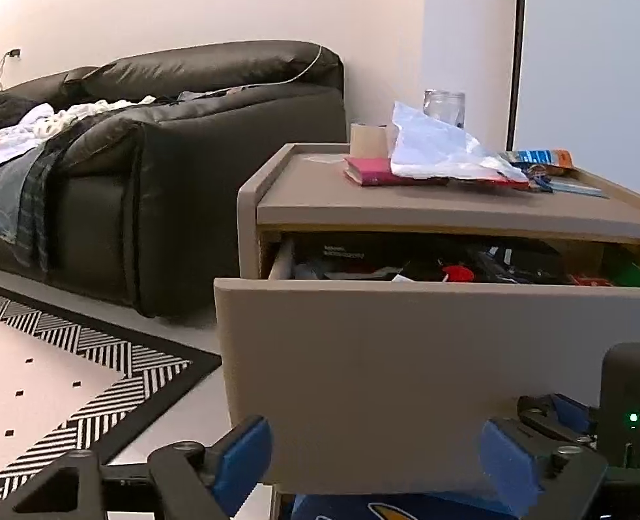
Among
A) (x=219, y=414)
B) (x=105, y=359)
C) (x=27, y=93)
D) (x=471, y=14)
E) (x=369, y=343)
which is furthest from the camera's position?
(x=27, y=93)

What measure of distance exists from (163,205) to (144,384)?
367 millimetres

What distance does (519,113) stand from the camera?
3.649ft

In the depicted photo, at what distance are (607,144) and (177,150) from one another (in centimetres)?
99.9

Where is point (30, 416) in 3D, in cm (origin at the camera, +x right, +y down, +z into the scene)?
(-57.4, 28.5, 79.4)

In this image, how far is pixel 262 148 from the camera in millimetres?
1229

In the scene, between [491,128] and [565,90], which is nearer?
[565,90]

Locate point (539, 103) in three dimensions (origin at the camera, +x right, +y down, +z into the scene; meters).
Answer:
(0.531, -0.401, 1.080)

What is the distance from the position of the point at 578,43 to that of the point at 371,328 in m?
1.08

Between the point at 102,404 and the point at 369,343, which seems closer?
the point at 369,343

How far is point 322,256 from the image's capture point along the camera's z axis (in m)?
0.46

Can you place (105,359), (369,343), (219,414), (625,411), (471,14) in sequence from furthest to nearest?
(471,14)
(105,359)
(219,414)
(369,343)
(625,411)

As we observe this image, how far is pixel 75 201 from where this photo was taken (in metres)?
1.10

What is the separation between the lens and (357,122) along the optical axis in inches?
74.93

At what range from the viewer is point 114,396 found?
871mm

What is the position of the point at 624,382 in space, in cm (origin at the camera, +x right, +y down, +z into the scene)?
(9.2, 3.6, 12.4)

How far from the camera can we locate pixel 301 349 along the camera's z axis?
0.931 feet

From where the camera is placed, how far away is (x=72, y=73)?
2.12 m

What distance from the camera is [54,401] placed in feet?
2.77

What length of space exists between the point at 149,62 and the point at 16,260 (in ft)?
3.55

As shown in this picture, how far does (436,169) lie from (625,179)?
2.831ft

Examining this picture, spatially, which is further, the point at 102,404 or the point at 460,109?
the point at 102,404

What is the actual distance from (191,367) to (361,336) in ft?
2.55
